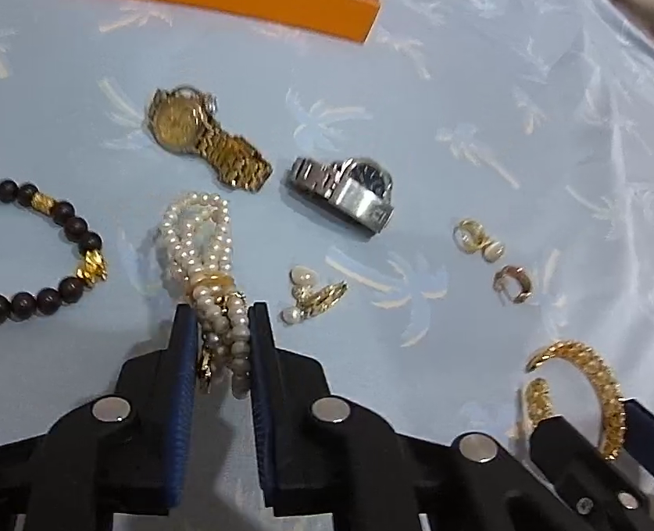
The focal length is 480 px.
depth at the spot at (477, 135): 0.262 m
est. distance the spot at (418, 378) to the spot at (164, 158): 0.125 m
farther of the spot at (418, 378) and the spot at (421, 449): The spot at (418, 378)
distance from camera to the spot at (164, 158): 0.175 m
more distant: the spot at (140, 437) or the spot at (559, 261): The spot at (559, 261)
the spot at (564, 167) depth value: 0.280 m
